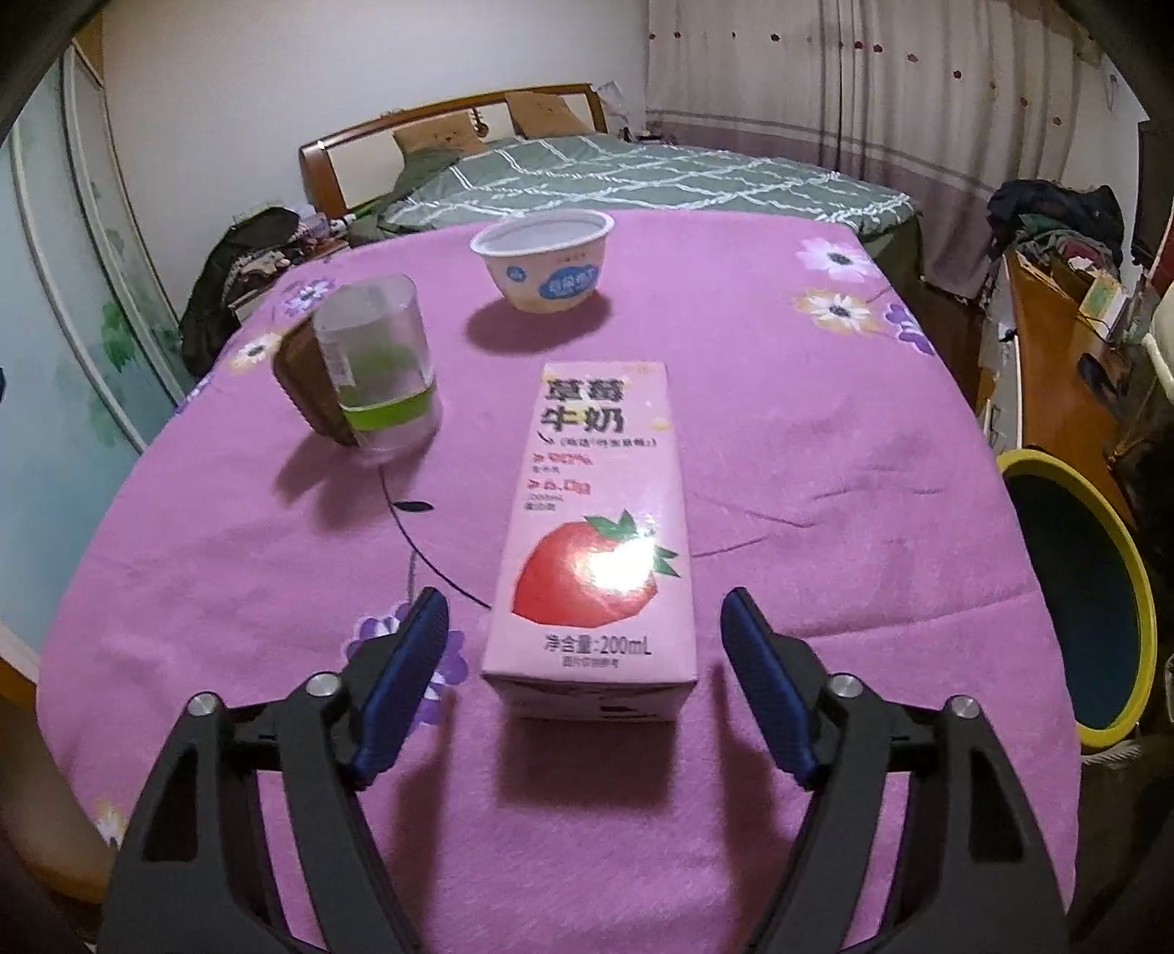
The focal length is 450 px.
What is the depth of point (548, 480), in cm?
12.8
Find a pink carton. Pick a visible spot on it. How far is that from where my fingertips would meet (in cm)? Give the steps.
Where the fingertips would meet: at (585, 605), depth ≈ 12.9 cm
Pink carton: at (593, 607), depth ≈ 10.0 cm
Ahead = object depth - fingertip depth = 10.0 - 12.9 = -2.9 cm
Right of the fingertips ≈ 0.1 cm
Down from the fingertips ≈ -0.8 cm
Total distance = sqrt(ahead^2 + right^2 + down^2) = sqrt((-2.9)^2 + 0.1^2 + (-0.8)^2) = 3.0 cm
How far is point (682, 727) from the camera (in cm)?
11.3
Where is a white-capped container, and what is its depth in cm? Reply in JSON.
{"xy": [544, 260], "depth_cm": 24.1}
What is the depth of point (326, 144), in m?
1.44
